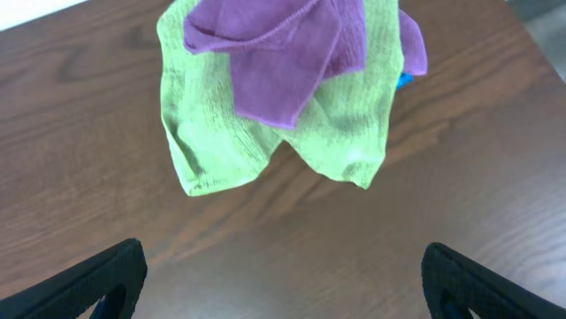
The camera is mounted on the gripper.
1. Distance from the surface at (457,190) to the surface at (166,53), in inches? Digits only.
14.5
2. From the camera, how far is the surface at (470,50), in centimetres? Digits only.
34.7
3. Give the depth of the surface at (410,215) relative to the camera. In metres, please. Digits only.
0.308
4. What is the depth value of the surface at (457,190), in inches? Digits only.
12.3
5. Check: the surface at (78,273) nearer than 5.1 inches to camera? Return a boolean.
true
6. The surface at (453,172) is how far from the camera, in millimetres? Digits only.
317
